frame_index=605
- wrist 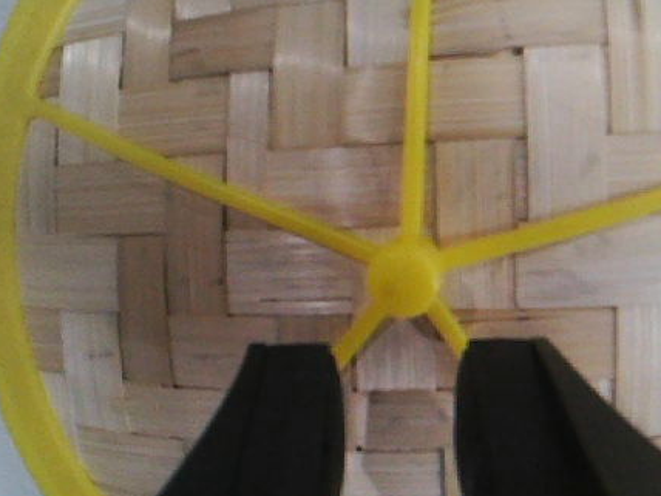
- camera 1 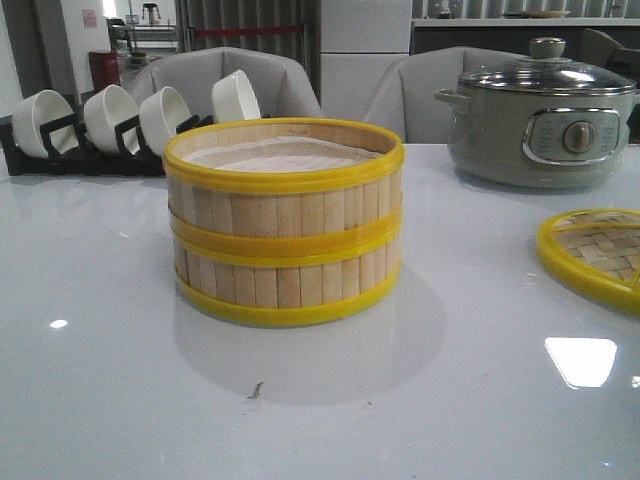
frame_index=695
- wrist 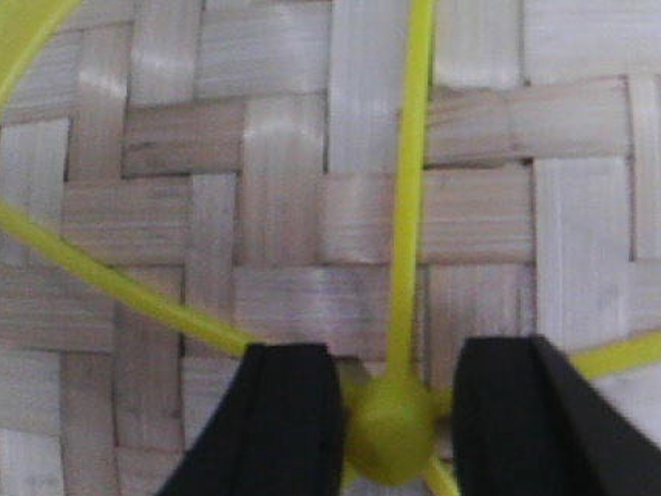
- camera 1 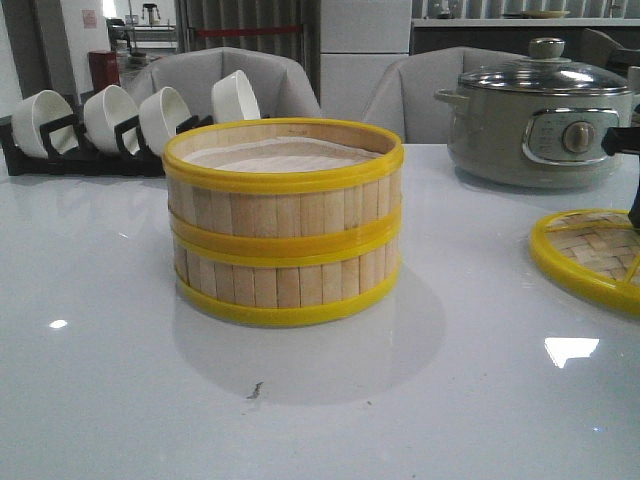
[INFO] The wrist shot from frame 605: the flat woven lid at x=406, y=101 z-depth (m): 0.15
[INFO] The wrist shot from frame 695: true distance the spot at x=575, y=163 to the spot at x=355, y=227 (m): 0.04
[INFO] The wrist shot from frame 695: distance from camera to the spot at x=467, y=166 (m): 0.13
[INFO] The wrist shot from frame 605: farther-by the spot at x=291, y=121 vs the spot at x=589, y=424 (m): 0.07
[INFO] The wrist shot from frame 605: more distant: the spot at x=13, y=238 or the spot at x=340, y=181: spot at x=13, y=238
